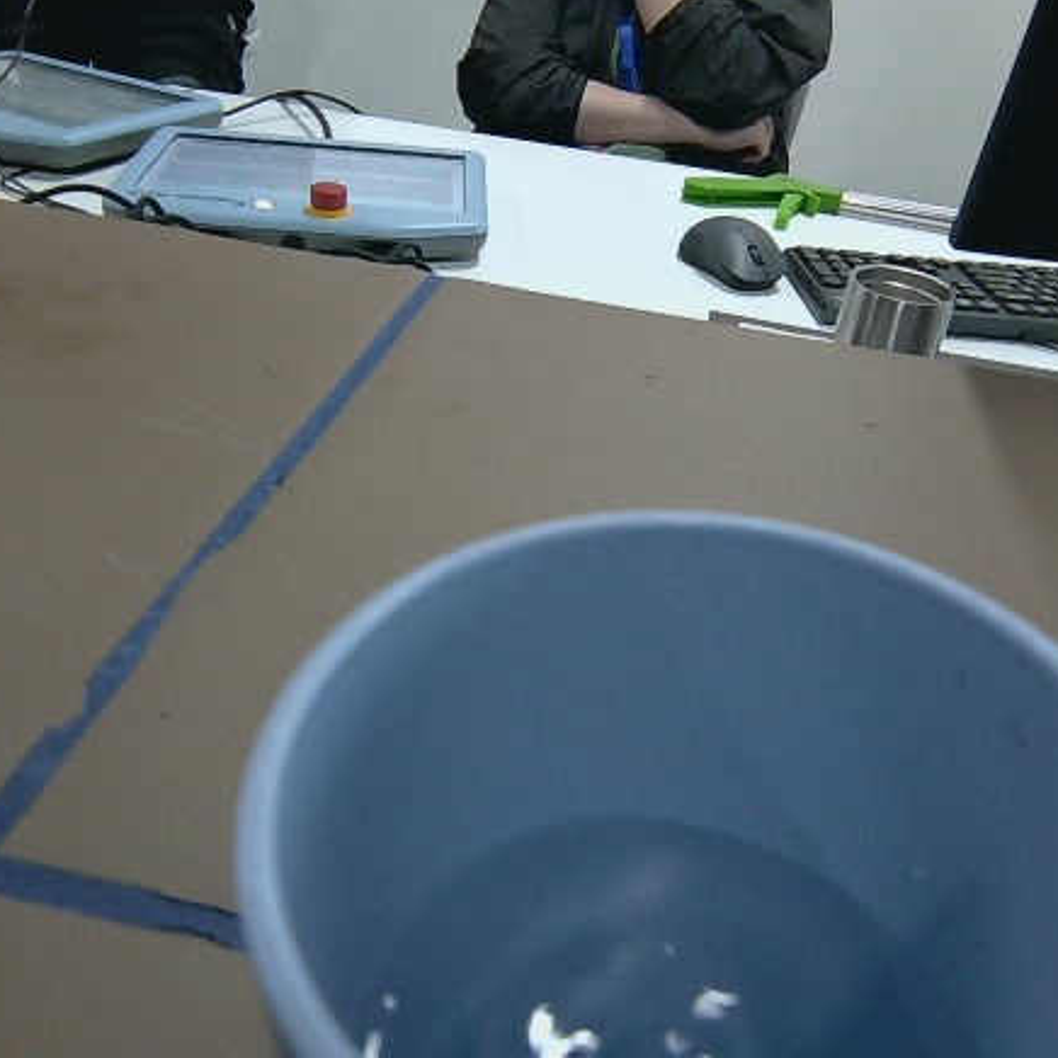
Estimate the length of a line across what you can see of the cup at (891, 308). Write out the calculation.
Real size ~ 5.6 cm
Endpoints: (846, 299), (951, 320)
Apparent size = sqrt((951 - 846)**2 + (320 - 299)**2) = 107 px
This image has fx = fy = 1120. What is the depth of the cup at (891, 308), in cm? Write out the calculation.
Depth = focal length * real size / apparent size = 1120 * 5.6 / 107 = 58.6 cm
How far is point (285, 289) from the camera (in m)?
0.557
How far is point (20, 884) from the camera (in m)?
0.251
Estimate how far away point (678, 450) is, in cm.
46.0
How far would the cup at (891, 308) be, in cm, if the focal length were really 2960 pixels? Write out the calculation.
Depth = focal length * real size / apparent size = 2960 * 5.6 / 107 = 154.9 cm
